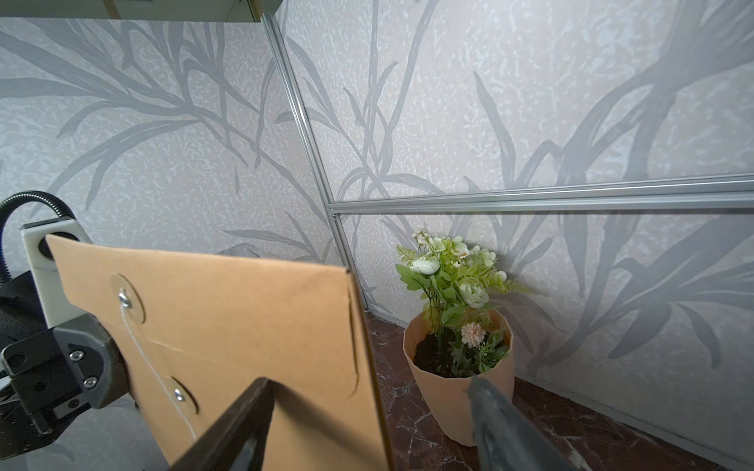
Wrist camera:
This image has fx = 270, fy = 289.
(1) How far are the tips of the gripper jaws from the flower pot near (443,391)? Answer in centimetres. Write numbers in words.
Solution: forty-one centimetres
